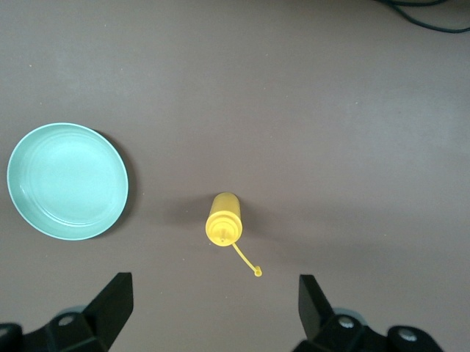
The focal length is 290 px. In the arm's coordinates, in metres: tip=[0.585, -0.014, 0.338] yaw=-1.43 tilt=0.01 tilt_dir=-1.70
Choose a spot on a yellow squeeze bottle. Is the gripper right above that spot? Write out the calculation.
Yellow squeeze bottle: at (224, 227)
Spot straight below the gripper: (226, 188)
Offset right in the picture ≈ -0.001 m
Offset up in the picture ≈ -0.026 m
Picture right, in the arm's axes = (cos(yaw), sin(yaw)) = (cos(-1.43), sin(-1.43)) = (0.140, -0.990)
Picture up, in the arm's axes = (-sin(yaw), cos(yaw)) = (0.990, 0.140)
Move = offset right × picture right + offset up × picture up = -0.001 × (0.140, -0.990) + (-0.026) × (0.990, 0.140) = (-0.026, -0.003) m
Target = tip + move = (0.585, -0.014) + (-0.026, -0.003) = (0.559, -0.017) m
Length of the move = √((-0.026)² + (-0.003)²) = 0.026 m
Lined up (within 0.02 m)? 0.026 ≥ 0.02, so no
